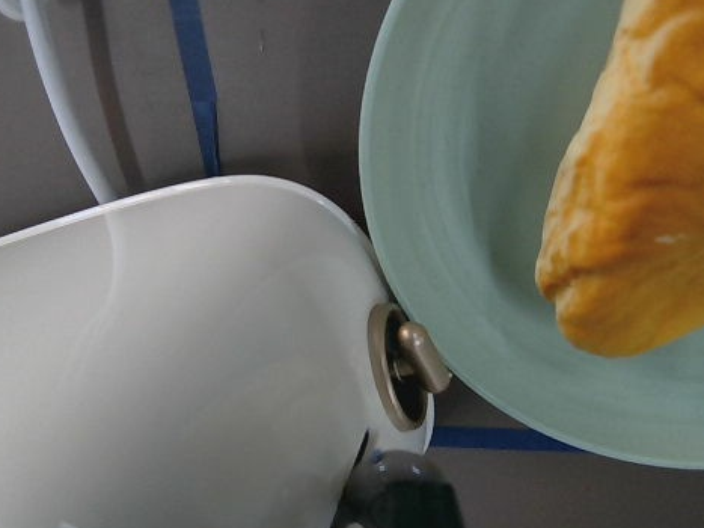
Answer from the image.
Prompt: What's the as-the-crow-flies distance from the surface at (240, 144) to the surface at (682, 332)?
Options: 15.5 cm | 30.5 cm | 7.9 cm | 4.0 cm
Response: 15.5 cm

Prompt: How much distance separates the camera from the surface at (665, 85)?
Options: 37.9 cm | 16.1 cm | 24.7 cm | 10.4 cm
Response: 16.1 cm

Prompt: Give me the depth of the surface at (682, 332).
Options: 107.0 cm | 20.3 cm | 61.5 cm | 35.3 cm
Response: 20.3 cm

